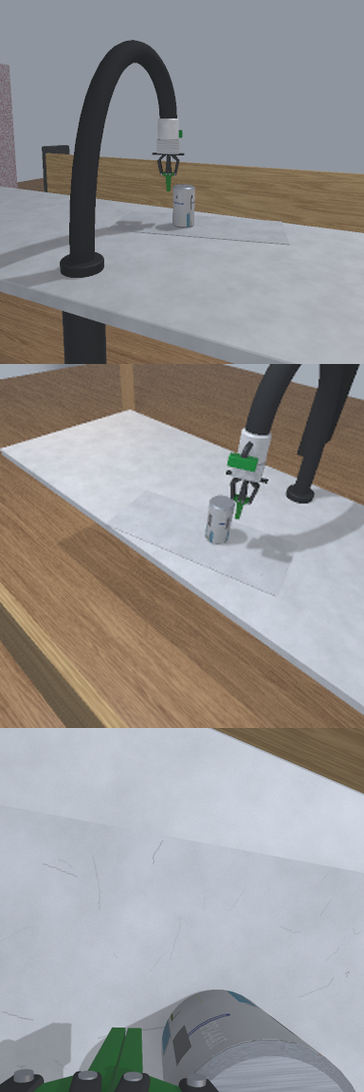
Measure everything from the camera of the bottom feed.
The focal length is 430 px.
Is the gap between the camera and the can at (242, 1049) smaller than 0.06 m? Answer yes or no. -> No.
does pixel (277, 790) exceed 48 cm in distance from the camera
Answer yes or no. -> No.
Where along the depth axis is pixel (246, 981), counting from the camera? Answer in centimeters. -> 26.1 cm.
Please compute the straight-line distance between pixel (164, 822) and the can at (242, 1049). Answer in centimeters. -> 16.1 cm.
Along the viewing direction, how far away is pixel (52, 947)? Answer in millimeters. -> 254 mm.
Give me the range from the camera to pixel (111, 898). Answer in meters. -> 0.258 m.
